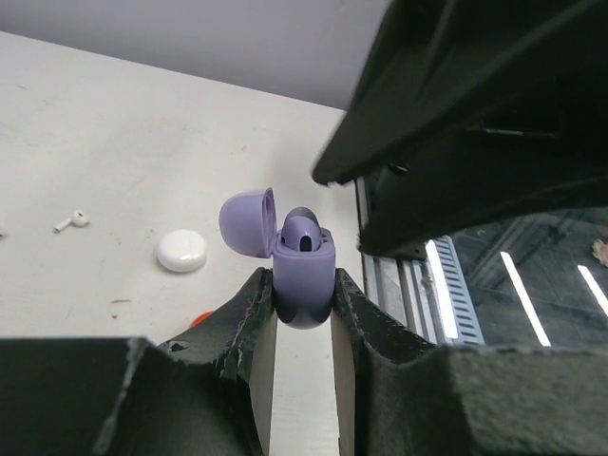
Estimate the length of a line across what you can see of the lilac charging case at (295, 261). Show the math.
True span ≈ 4.7 cm
Endpoints: (245, 193), (330, 310)
Span in pixels = √((330 − 245)² + (310 − 193)²) = 145 px
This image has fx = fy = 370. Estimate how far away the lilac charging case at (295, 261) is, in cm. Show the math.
Distance from the camera = focal length × true span ÷ span in pixels = 370 × 4.7 ÷ 145 = 12.0 cm
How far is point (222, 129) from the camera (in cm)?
57.1
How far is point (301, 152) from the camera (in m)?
0.574
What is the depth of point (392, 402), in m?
0.051
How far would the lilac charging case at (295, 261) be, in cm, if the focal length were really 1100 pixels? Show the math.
Distance from the camera = focal length × true span ÷ span in pixels = 1100 × 4.7 ÷ 145 = 35.7 cm
